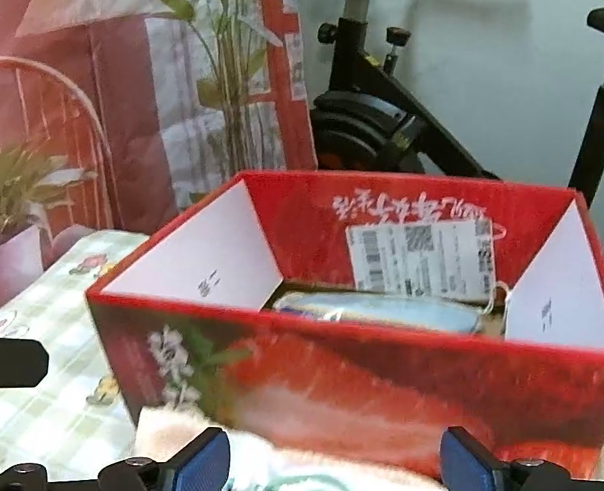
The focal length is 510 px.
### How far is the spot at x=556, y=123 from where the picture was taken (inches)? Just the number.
45

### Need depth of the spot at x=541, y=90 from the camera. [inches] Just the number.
45

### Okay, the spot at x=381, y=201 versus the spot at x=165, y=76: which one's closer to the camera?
spot at x=381, y=201

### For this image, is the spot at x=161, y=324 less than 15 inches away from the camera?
Yes

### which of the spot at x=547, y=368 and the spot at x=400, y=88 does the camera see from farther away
spot at x=400, y=88

